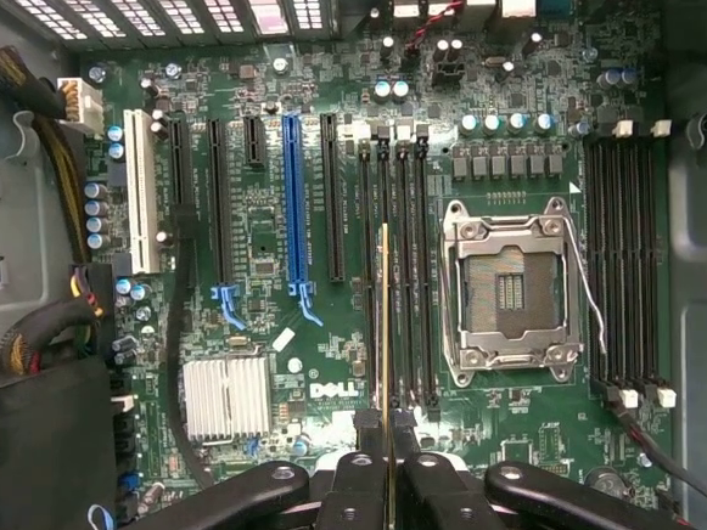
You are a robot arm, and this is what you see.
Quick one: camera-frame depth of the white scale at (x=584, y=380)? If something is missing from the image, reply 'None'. None
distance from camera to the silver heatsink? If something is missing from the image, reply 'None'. About 260 mm from the camera.
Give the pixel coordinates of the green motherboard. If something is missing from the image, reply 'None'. (x=279, y=241)
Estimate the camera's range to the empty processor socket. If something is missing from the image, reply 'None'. About 263 mm.
